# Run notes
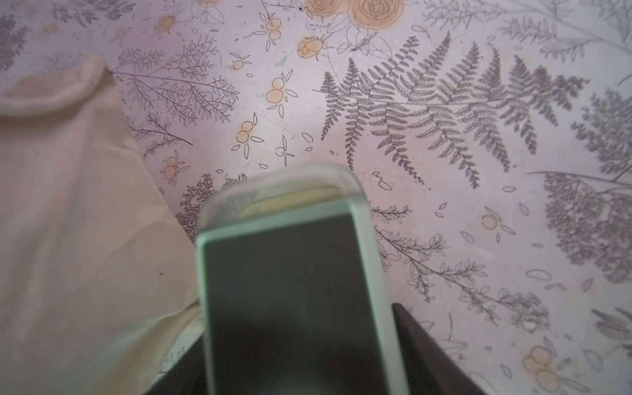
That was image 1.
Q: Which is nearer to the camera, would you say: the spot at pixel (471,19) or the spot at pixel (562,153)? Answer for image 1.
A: The spot at pixel (562,153).
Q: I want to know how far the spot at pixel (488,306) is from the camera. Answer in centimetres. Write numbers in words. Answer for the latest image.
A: Twelve centimetres.
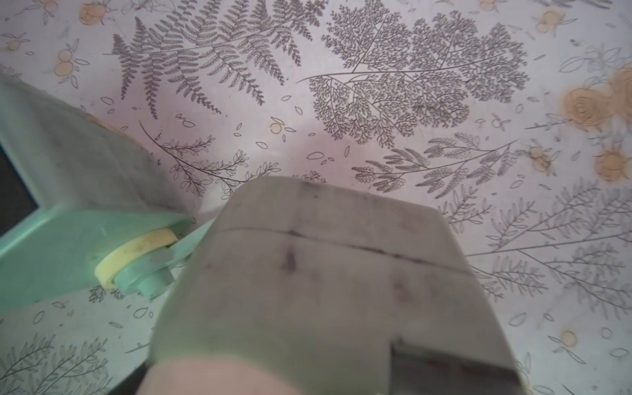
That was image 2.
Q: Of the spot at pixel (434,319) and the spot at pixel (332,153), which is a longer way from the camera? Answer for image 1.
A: The spot at pixel (332,153).
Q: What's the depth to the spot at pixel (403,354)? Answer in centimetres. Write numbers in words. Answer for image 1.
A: Eight centimetres.
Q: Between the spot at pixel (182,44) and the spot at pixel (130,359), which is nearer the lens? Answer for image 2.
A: The spot at pixel (130,359).
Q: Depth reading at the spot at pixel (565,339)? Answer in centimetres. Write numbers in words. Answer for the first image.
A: Eleven centimetres.
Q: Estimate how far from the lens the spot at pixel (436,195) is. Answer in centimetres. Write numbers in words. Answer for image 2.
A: Fourteen centimetres.
